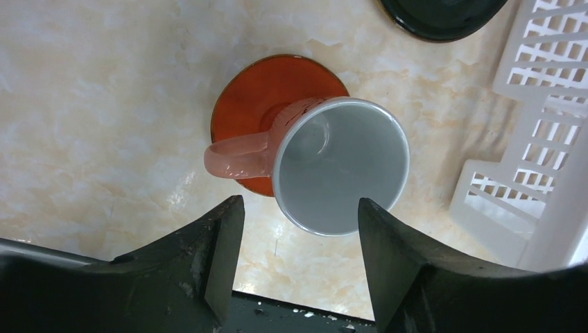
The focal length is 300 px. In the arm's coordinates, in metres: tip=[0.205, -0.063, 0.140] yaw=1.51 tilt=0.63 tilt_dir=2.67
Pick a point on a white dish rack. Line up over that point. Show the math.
White dish rack: pixel (528, 187)
Going straight down, the gripper lands at: (288, 189)
Error right in the picture ≈ 0.205 m
Error up in the picture ≈ -0.026 m
Picture right, in the arm's axes = (cos(yaw), sin(yaw)) = (cos(1.51), sin(1.51)) = (0.061, 0.998)
Picture up, in the arm's axes = (-sin(yaw), cos(yaw)) = (-0.998, 0.061)
Move = error right * picture right + error up * picture up = 0.205 * (0.061, 0.998) + (-0.026) * (-0.998, 0.061) = (0.038, 0.203) m
Target = tip + move = (0.205, -0.063) + (0.038, 0.203) = (0.243, 0.140) m
Length of the move = sqrt(0.038^2 + 0.203^2) = 0.207 m
Lined up already (within 0.02 m)? 0.207 >= 0.02, so no
